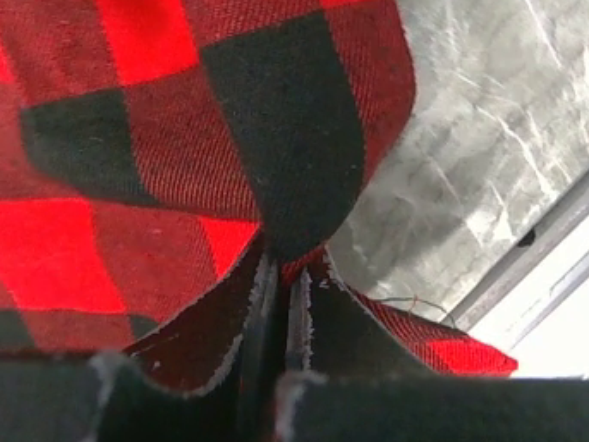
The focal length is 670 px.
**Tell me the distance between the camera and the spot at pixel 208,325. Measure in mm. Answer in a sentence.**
The spot at pixel 208,325 has a depth from the camera of 91 mm.

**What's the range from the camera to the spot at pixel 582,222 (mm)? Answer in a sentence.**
The camera is separated from the spot at pixel 582,222 by 208 mm.

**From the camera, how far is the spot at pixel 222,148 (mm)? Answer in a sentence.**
Along the camera's viewing axis, the spot at pixel 222,148 is 173 mm out.

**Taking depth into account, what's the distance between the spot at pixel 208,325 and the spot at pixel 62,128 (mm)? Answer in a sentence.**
The straight-line distance between the spot at pixel 208,325 and the spot at pixel 62,128 is 111 mm.

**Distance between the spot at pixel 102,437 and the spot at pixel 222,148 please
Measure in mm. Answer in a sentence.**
distance from the spot at pixel 102,437 to the spot at pixel 222,148 is roughly 142 mm

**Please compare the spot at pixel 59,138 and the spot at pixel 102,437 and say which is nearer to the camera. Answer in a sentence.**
The nearer to the camera, of the spot at pixel 59,138 and the spot at pixel 102,437, is the spot at pixel 102,437.

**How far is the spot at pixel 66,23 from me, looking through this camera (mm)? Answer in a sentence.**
The z-distance from the camera to the spot at pixel 66,23 is 171 mm.

